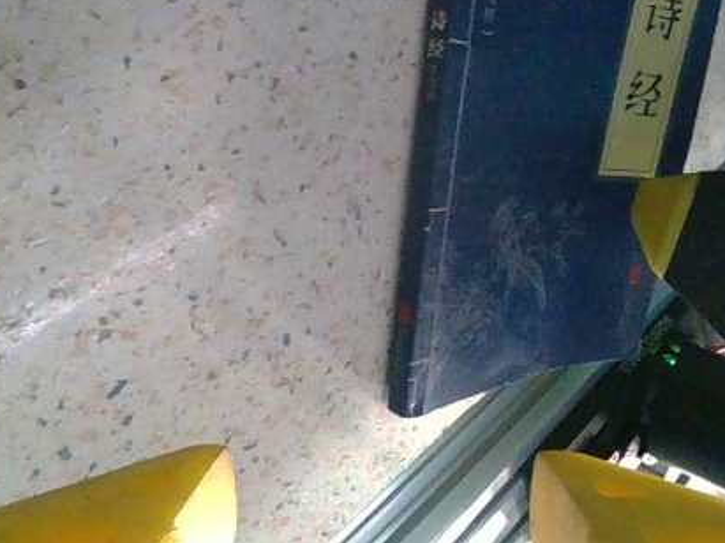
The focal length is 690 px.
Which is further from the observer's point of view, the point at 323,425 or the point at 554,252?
the point at 554,252

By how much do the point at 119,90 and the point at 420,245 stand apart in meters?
0.098

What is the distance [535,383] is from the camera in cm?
30.0

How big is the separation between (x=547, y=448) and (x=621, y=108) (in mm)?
153

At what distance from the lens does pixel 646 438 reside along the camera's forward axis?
34.2 centimetres

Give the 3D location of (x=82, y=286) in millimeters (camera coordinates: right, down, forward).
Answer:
(-61, 3, 151)

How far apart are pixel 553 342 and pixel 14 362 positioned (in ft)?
0.614

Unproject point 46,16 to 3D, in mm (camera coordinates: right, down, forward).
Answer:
(-61, -49, 130)

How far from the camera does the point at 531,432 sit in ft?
0.989

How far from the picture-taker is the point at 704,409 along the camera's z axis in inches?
12.59

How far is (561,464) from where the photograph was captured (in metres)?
0.083

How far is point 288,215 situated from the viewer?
18.2 centimetres

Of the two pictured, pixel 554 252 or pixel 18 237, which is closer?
pixel 18 237

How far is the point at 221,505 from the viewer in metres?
0.089

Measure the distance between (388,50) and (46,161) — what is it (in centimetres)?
9.6

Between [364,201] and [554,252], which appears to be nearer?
[364,201]

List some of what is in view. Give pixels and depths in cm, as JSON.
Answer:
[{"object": "loose book", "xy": [549, 129], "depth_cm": 22.6}]

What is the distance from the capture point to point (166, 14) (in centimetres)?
14.5
